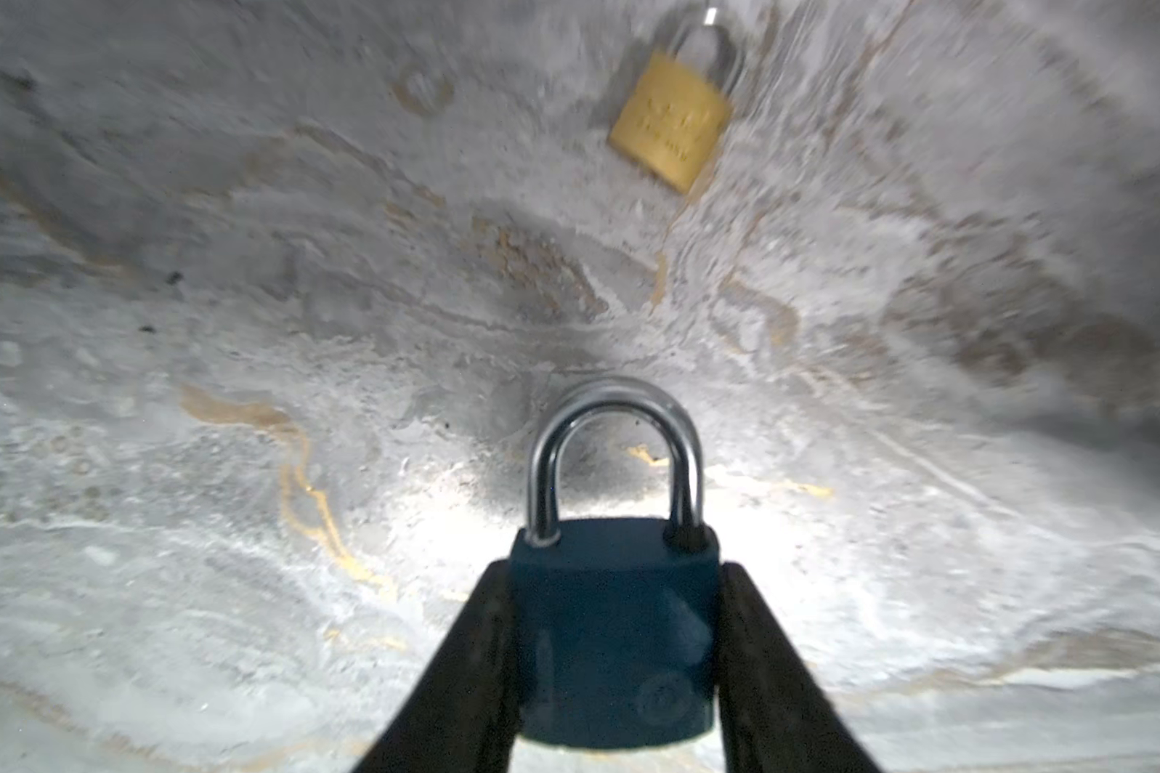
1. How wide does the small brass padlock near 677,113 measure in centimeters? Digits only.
2.4
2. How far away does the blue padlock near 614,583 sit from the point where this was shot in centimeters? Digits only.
7.8
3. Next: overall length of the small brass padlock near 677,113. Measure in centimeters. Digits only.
4.5
